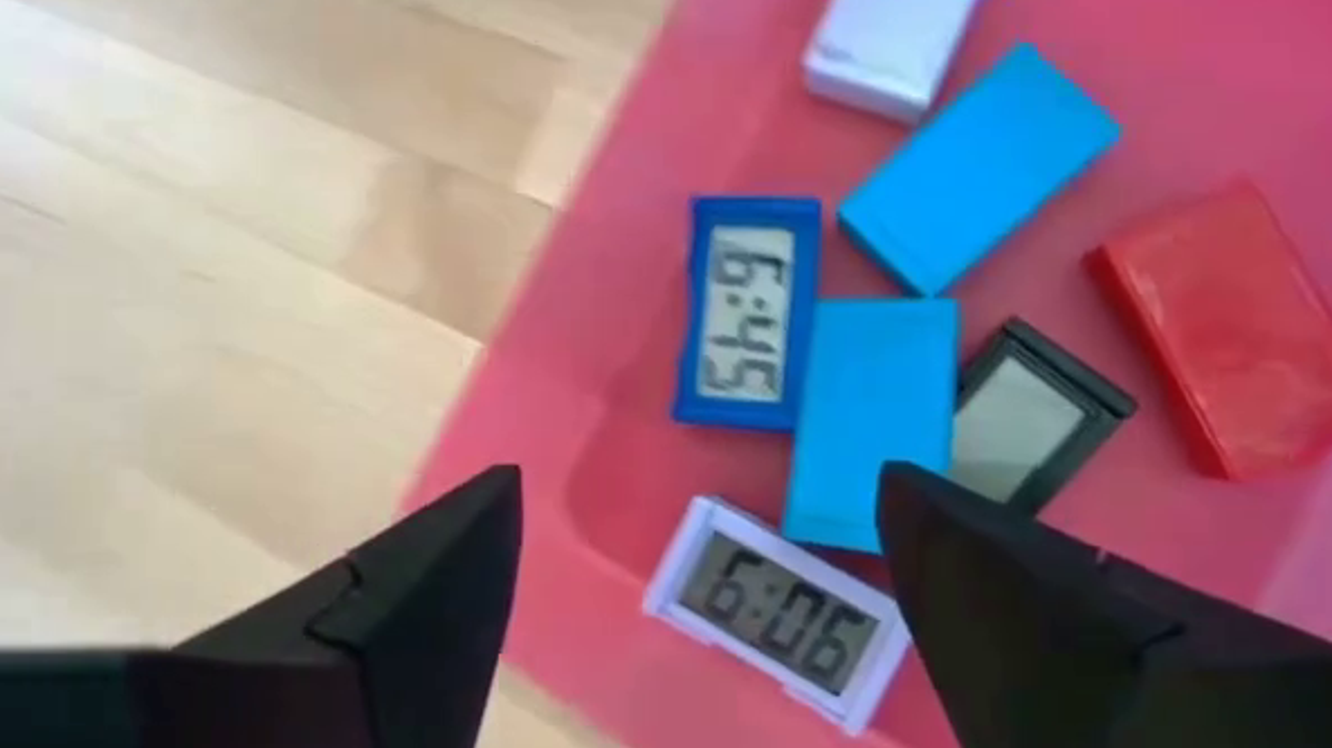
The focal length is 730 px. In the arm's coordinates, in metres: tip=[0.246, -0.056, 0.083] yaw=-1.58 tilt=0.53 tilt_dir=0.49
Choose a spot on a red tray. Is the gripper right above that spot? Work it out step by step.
Red tray: at (666, 126)
Where the gripper would land: (774, 474)
Error right in the image ≈ -0.030 m
Error up in the image ≈ 0.104 m
Image right, in the arm's axes = (cos(yaw), sin(yaw)) = (cos(-1.58), sin(-1.58)) = (-0.009, -1.000)
Image up, in the arm's axes = (-sin(yaw), cos(yaw)) = (1.000, -0.009)
Move = error right · image right + error up · image up = -0.030 · (-0.009, -1.000) + 0.104 · (1.000, -0.009) = (0.104, 0.029) m
Target = tip + move = (0.246, -0.056) + (0.104, 0.029) = (0.350, -0.027) m
Distance to move = √(0.104² + 0.029²) = 0.108 m
Lined up (within 0.02 m)? 0.108 ≥ 0.02, so no
